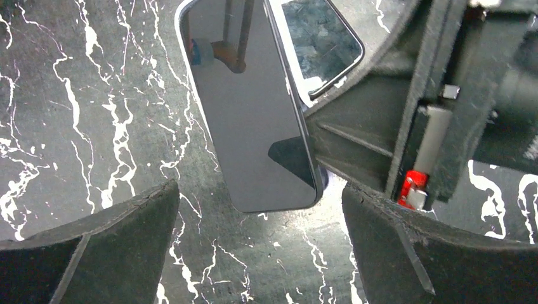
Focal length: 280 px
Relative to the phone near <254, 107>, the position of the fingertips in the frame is lower.
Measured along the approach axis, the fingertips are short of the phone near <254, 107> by 0.05 m.
